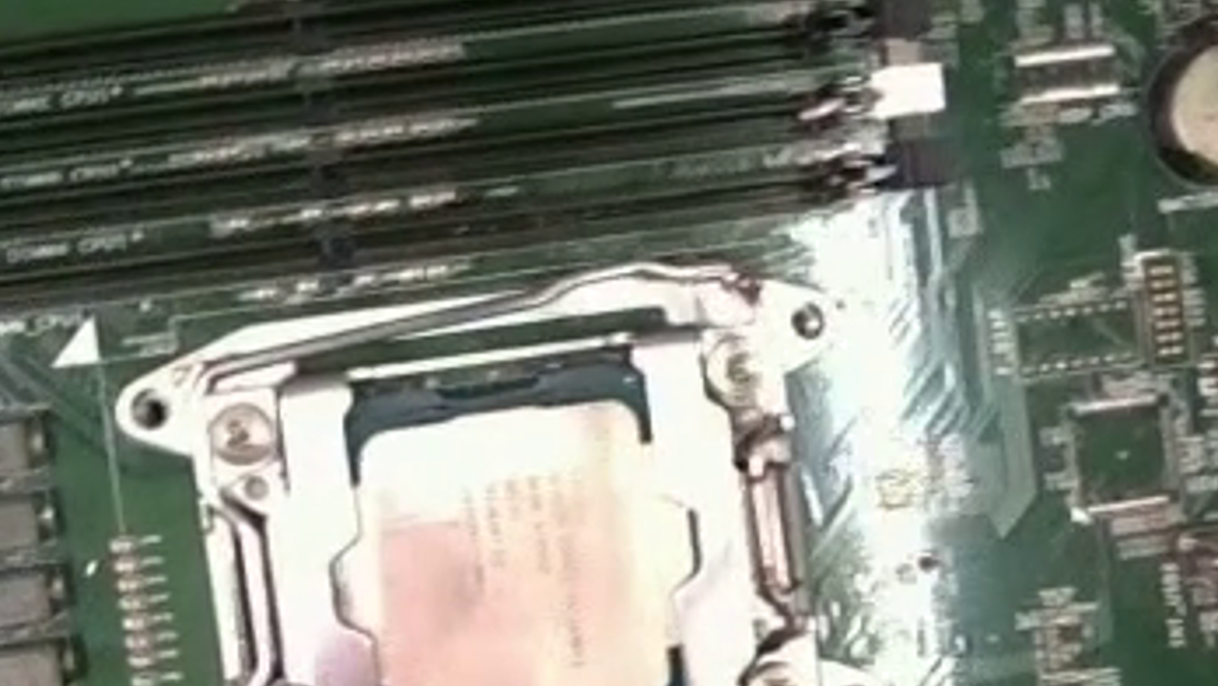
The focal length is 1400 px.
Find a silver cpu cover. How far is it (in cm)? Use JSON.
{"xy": [505, 551], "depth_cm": 19.0}
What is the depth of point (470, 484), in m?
0.190
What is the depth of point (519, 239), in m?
0.195
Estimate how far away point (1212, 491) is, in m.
0.206
